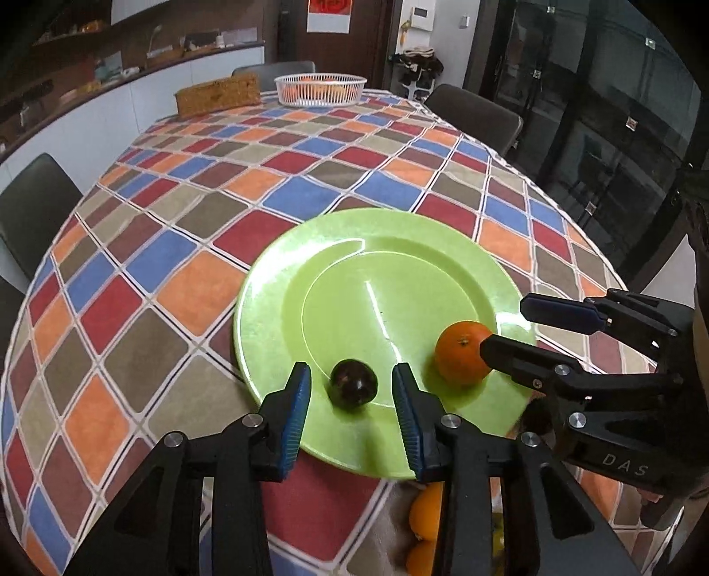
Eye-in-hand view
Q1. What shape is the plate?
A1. Round.

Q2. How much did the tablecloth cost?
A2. Can't tell from the photo.

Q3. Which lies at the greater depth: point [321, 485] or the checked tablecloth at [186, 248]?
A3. The checked tablecloth at [186, 248]

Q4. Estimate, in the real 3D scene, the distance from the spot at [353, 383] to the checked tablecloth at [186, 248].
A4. 207 millimeters

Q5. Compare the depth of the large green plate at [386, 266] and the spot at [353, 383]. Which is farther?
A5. The large green plate

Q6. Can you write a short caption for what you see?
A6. Black gripper jaws reach toward a small dark ball beside an orange fruit on a green plate.

